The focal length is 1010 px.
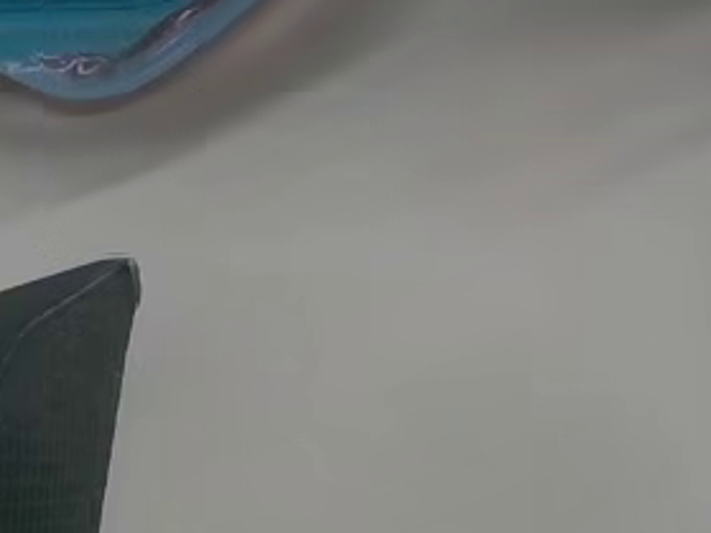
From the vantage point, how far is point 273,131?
0.225m

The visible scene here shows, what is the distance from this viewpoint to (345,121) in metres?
0.227

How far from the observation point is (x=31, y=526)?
0.073 m

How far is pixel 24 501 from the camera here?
72 mm

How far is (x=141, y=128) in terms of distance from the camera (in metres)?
0.225

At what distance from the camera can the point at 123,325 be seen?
99mm
